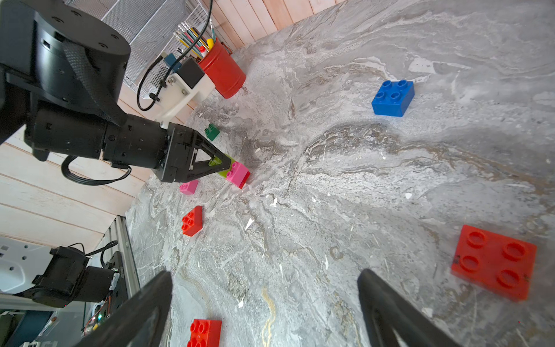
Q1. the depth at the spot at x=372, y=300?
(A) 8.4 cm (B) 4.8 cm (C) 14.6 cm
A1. A

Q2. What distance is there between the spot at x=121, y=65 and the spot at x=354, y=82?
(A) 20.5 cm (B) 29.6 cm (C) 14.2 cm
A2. B

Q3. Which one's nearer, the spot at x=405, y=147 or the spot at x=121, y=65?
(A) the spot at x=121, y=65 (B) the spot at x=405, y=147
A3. A

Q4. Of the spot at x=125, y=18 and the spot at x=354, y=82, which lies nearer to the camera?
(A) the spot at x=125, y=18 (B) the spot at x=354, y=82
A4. B

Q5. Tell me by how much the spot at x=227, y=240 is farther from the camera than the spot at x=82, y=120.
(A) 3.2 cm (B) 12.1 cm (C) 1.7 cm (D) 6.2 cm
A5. B

